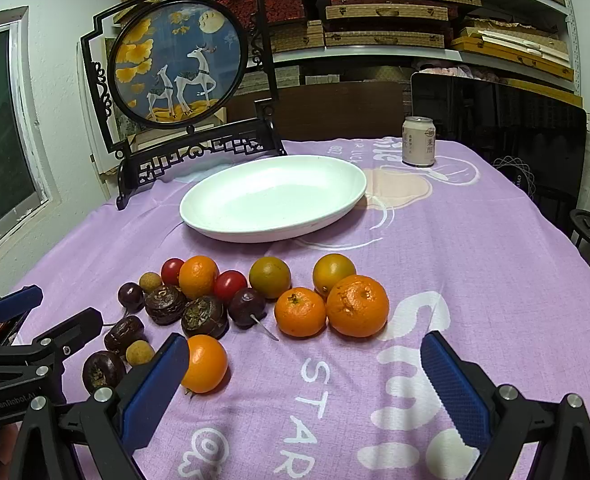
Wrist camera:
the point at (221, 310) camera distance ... 21cm
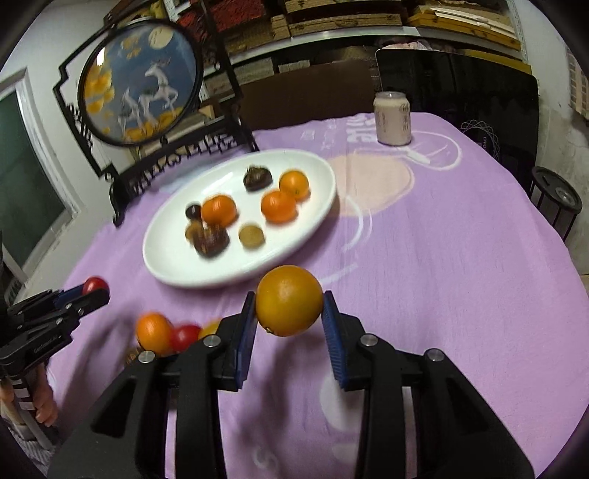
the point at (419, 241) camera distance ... 18cm
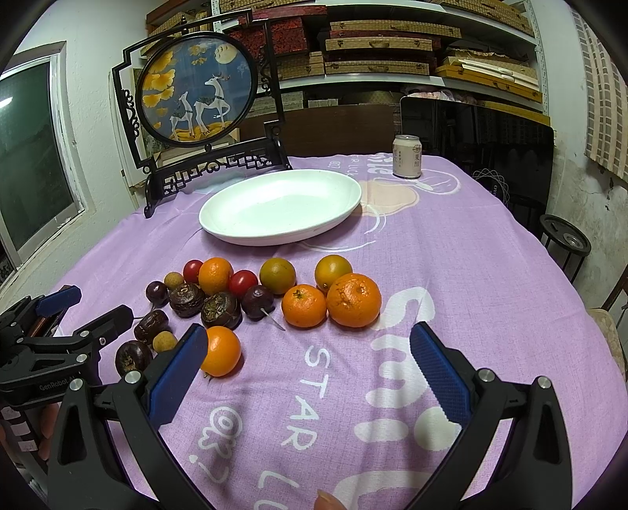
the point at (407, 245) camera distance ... 27cm
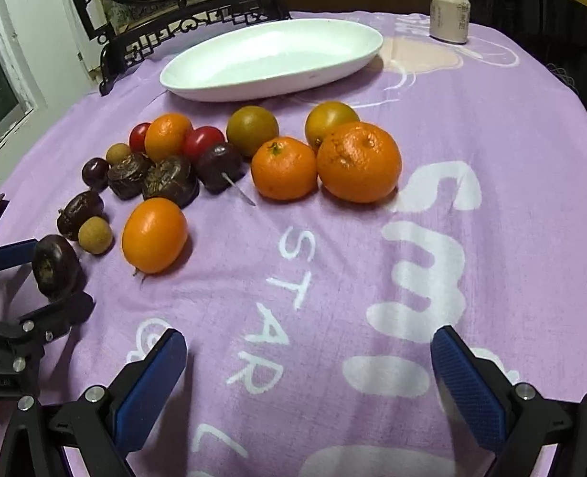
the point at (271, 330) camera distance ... 12cm
